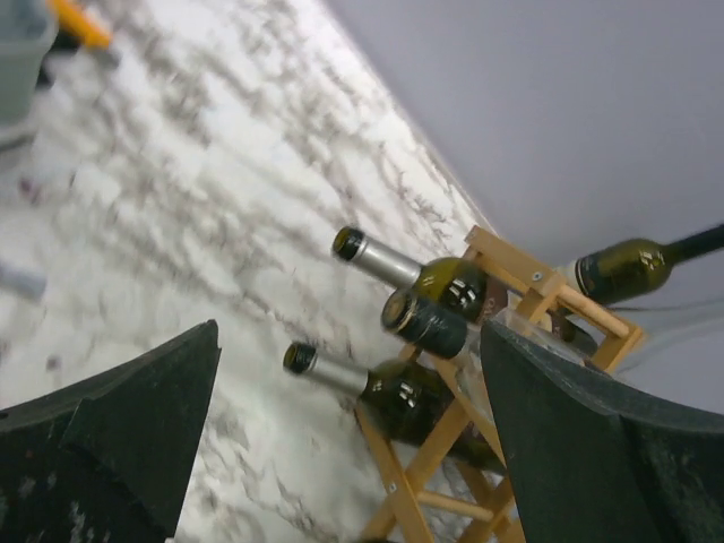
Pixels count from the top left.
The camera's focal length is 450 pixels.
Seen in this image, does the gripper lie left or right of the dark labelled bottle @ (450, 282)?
left
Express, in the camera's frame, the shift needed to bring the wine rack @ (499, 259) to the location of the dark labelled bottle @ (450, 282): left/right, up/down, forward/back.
left by 45 mm, then down by 19 mm, then back by 16 mm
